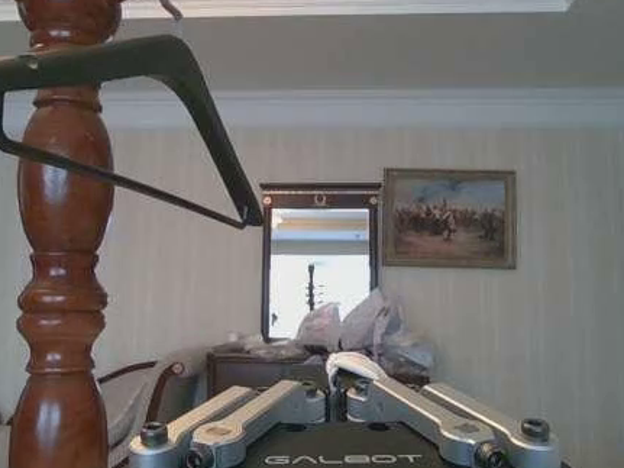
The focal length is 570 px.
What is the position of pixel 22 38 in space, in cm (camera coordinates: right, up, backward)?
(-149.8, 101.2, -290.7)

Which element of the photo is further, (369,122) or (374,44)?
(369,122)

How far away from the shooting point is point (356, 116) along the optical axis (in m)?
3.657

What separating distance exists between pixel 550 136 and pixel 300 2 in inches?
73.32

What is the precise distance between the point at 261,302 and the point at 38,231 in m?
3.047

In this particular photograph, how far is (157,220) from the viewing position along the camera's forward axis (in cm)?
359.3

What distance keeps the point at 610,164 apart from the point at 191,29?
2.618 m

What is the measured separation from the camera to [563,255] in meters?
3.498

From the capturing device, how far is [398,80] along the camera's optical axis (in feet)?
11.334

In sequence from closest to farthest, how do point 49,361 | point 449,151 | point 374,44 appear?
point 49,361, point 374,44, point 449,151

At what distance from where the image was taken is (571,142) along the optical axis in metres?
3.599

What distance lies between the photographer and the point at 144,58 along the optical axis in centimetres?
40.9

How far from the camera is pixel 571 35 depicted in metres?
2.933

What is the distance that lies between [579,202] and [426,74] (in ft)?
4.043

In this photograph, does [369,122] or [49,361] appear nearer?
[49,361]

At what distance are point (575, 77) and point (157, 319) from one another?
2911mm

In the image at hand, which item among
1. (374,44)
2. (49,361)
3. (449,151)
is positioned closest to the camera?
(49,361)

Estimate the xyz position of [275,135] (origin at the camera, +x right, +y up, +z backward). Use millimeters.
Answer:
(-232, 627, -3653)

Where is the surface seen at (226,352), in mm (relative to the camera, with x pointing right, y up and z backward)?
(-456, -634, -3024)

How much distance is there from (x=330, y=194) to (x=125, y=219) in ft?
4.304

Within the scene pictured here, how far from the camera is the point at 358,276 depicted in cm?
348.0

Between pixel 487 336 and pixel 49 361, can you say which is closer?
pixel 49 361

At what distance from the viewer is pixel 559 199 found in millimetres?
3550
